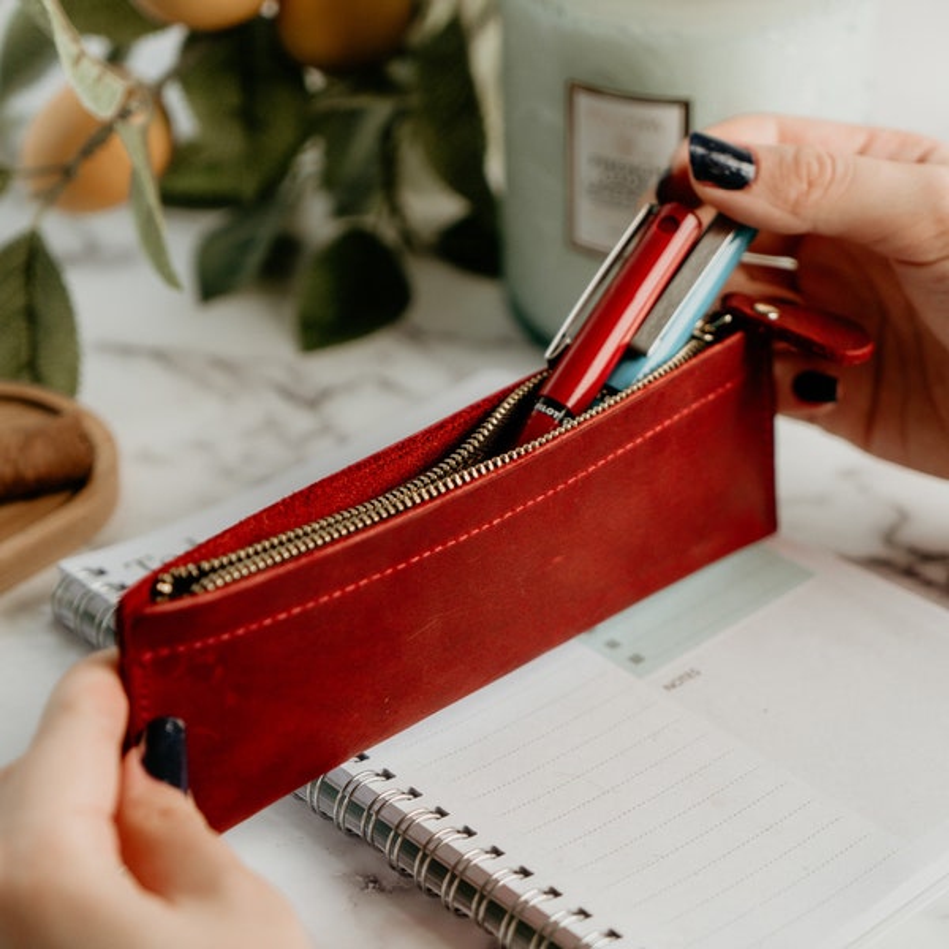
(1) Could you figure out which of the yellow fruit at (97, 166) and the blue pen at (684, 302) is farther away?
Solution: The yellow fruit.
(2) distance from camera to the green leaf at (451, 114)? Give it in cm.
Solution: 79.2cm.
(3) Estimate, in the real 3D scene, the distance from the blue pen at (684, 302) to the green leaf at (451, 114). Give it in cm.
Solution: 19.7cm.
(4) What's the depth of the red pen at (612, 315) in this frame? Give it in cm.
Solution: 61.9cm.
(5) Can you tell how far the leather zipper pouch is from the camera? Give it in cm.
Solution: 57.8cm.
